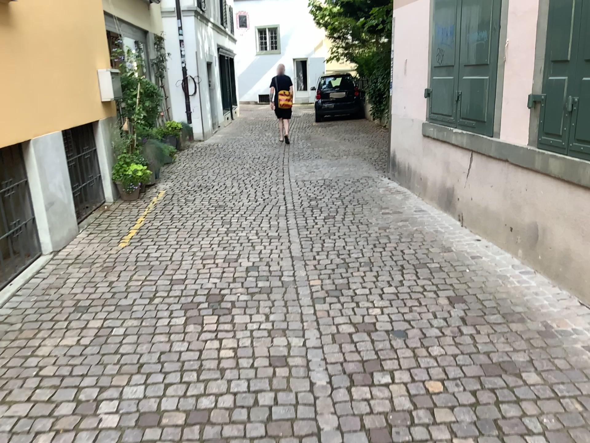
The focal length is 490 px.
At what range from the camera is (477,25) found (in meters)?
4.09

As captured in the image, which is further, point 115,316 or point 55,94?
point 55,94

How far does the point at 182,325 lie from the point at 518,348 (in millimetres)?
1921

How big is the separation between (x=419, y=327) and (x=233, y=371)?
3.69 ft

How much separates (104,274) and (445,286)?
8.37 ft

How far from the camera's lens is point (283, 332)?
9.59 feet

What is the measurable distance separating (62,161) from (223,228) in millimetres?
1598

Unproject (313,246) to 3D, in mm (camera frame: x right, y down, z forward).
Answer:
(205, 220, 4297)

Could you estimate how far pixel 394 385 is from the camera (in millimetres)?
2383

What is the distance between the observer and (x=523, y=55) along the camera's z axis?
349 cm

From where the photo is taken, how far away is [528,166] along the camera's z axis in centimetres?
352

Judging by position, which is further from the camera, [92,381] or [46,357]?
[46,357]

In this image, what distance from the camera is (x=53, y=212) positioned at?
4.34 m

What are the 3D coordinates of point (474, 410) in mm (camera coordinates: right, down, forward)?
(819, 837, 2174)

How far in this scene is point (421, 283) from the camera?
347 centimetres

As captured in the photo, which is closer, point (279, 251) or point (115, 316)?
point (115, 316)

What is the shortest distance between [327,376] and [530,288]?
1657mm

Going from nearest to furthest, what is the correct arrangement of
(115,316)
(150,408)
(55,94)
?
1. (150,408)
2. (115,316)
3. (55,94)

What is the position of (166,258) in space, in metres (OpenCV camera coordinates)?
(-1.04, 0.31, 4.12)

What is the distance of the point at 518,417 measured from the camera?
6.95ft

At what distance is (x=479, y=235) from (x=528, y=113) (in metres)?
1.22

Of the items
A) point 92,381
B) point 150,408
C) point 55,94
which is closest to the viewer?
point 150,408

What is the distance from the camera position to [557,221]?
323 cm
